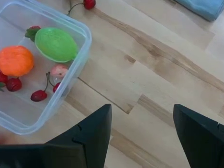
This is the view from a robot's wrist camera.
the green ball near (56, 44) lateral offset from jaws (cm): left 13
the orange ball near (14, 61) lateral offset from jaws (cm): left 19
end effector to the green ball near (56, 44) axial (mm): 146
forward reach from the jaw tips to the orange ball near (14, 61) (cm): 14
